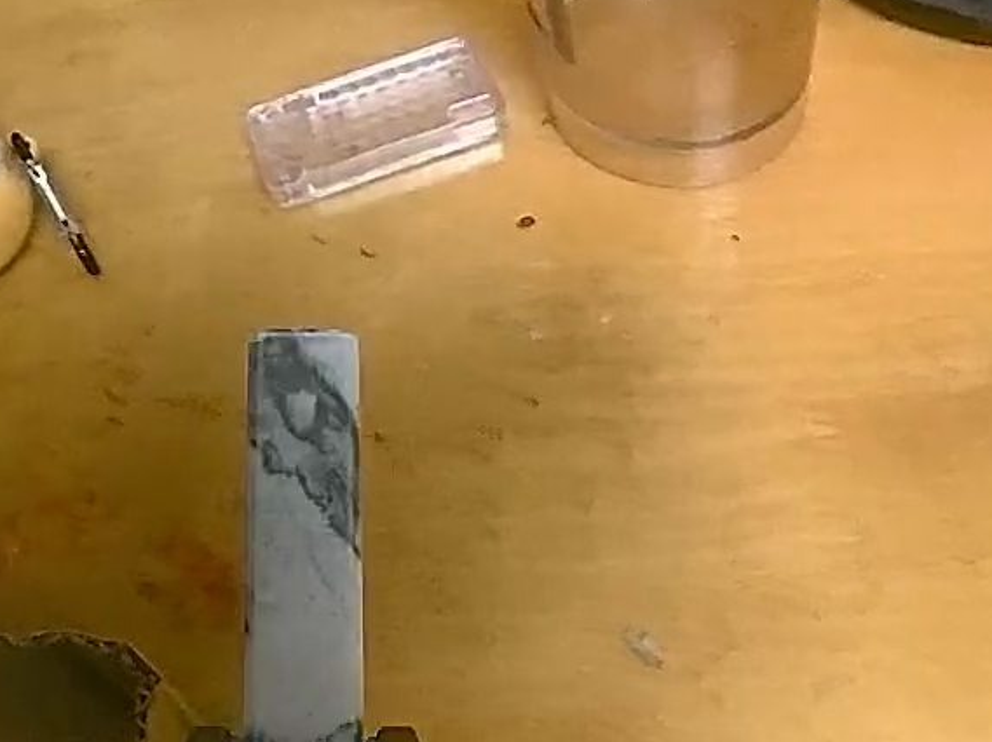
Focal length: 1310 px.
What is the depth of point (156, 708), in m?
0.21
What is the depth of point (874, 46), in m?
0.33
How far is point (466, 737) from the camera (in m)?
0.27
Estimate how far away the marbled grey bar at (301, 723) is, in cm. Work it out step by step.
True size ≈ 1.1 cm
Endpoints: (244, 723), (360, 723)
Size in pixels = 360 − 244 = 116 px
Distance = focal length × true size / size in pixels = 1310 × 1.1 / 116 = 12.4 cm
